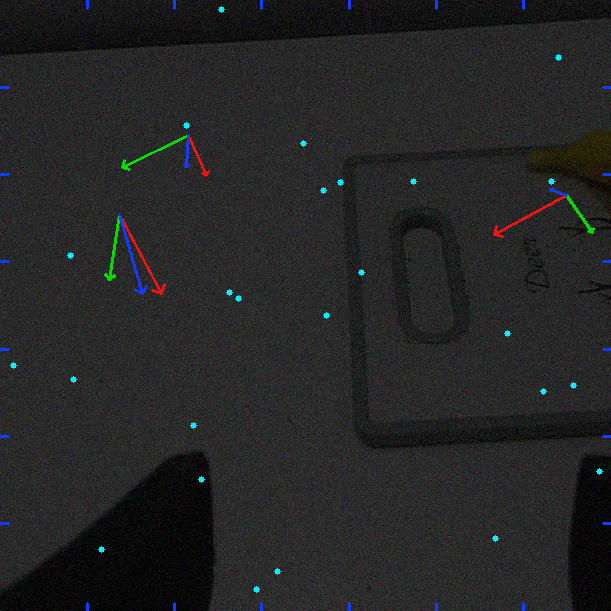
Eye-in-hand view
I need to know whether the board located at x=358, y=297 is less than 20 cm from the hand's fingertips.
No
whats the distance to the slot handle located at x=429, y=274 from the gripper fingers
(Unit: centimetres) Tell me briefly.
roughly 38.0 cm
